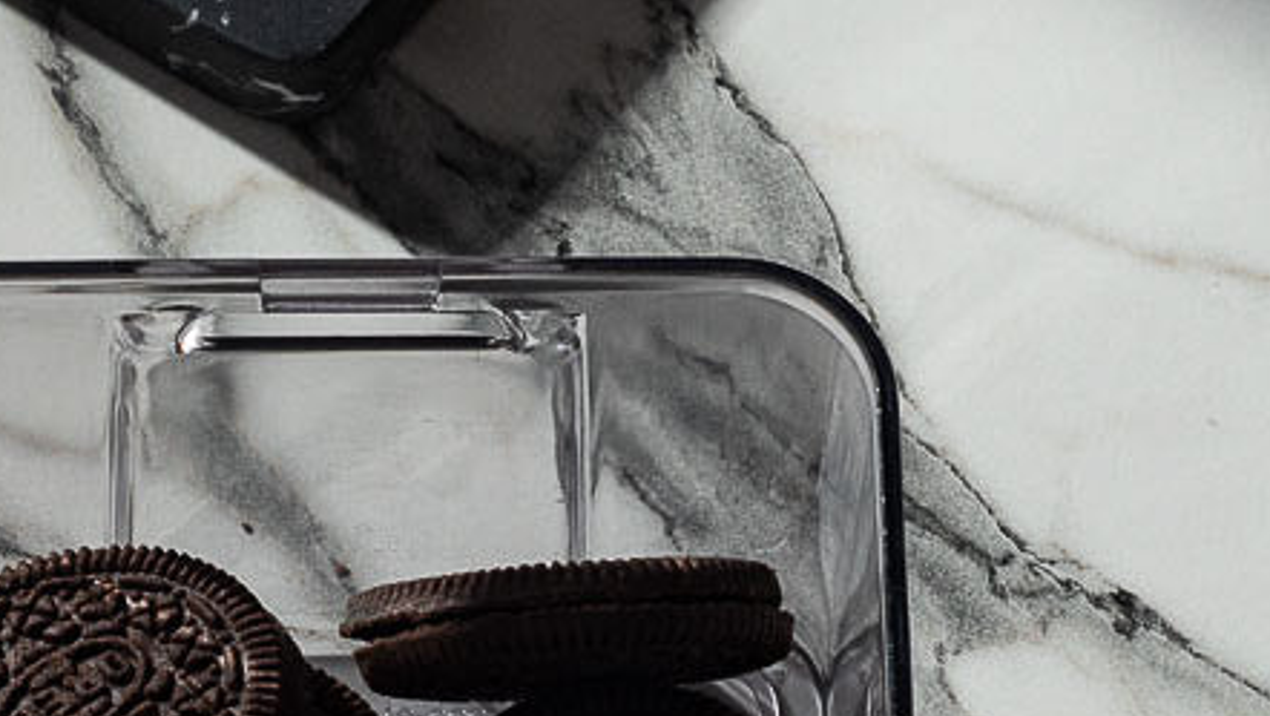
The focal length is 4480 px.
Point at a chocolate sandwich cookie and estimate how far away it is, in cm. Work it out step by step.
Location: (570, 625)
Endpoints: (340, 631), (782, 613)
Span in the image = √((782 - 340)² + (631 - 613)²) = 442 px
Real span ≈ 4.4 cm
Distance = focal length · real span / span in the image = 4480 · 4.4 / 442 = 44.6 cm
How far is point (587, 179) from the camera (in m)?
0.547
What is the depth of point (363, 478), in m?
0.516
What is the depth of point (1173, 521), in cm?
52.0
